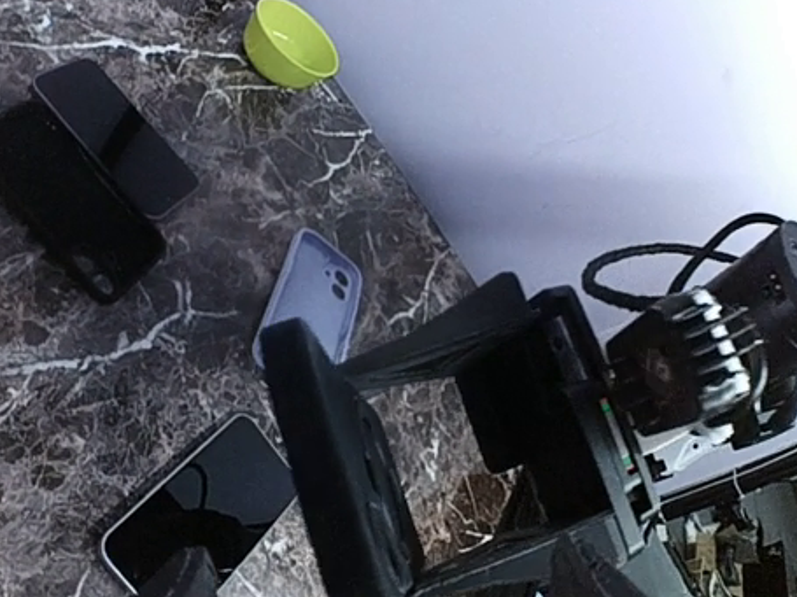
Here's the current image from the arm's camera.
Moving the black phone case near <28, 156> over to the light blue case near <312, 273> requires a horizontal shift in the frame to the right.
The answer for where the light blue case near <312, 273> is vertically in the image relative to the black phone case near <28, 156> is down.
the depth move for the black phone case near <28, 156> to reach the light blue case near <312, 273>, relative to the camera, is farther
